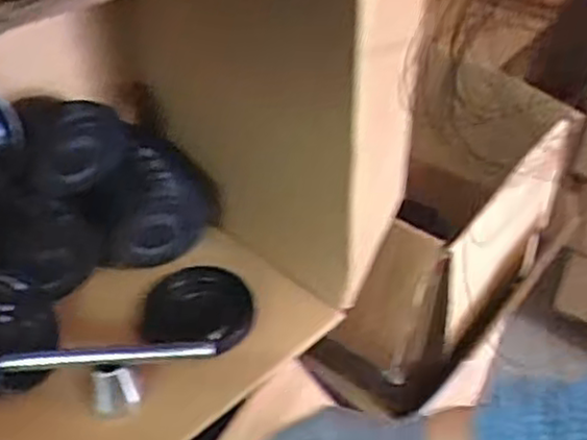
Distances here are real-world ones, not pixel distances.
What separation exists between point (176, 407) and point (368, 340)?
0.408 m

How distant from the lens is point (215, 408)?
2.521ft

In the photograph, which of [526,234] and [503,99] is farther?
[503,99]

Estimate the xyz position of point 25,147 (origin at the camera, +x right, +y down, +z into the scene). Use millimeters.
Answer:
(-284, -77, 792)

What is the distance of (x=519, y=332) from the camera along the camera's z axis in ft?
6.062

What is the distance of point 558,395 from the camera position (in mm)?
534

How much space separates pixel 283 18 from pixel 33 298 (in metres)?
0.450

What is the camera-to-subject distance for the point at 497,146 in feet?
5.481

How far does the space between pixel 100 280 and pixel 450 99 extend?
2.905 feet

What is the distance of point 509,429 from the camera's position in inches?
21.05

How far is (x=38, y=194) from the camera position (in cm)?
81.9

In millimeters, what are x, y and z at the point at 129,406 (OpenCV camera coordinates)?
(-164, 186, 750)

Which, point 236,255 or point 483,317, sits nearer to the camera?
point 236,255

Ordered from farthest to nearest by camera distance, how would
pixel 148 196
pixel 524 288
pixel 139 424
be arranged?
pixel 524 288 > pixel 148 196 > pixel 139 424

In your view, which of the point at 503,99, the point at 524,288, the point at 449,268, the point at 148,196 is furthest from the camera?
the point at 503,99

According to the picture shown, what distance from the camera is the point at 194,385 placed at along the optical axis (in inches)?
30.27

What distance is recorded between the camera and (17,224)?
2.651 feet

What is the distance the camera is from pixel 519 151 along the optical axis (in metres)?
1.720

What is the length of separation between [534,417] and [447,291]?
0.561 meters

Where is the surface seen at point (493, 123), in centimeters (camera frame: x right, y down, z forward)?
(43.0, -20.7, 163.3)

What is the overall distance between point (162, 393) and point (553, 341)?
1314mm

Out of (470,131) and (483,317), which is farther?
(470,131)

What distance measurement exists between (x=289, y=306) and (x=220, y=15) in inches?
14.42
